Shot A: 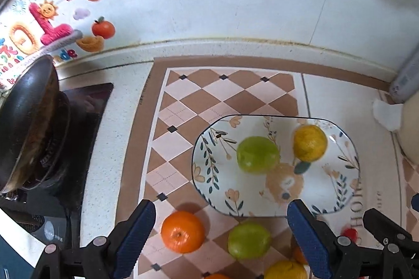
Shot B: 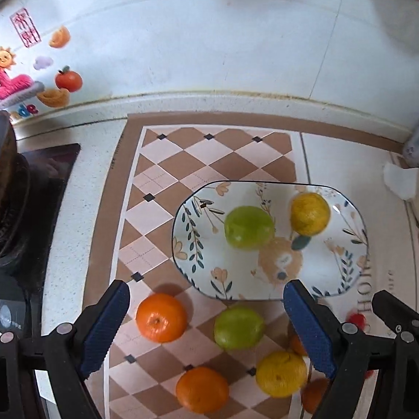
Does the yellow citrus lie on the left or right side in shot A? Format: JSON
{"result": "right"}
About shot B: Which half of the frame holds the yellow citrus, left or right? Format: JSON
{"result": "right"}
